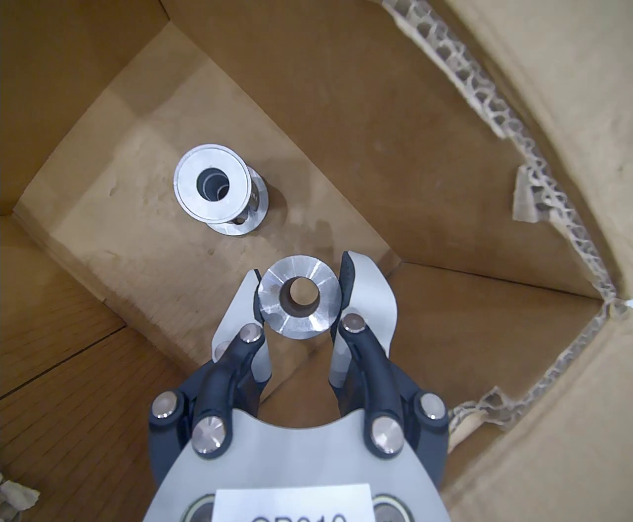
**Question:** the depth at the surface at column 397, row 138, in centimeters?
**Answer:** About 10.5 centimeters.

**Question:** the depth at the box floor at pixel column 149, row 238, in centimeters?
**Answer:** About 20.3 centimeters.

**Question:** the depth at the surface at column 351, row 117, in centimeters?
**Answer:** About 11.9 centimeters.

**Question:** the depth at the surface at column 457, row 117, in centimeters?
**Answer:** About 7.5 centimeters.

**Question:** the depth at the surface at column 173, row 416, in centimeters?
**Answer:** About 6.2 centimeters.

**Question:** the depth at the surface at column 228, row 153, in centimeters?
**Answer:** About 14.3 centimeters.

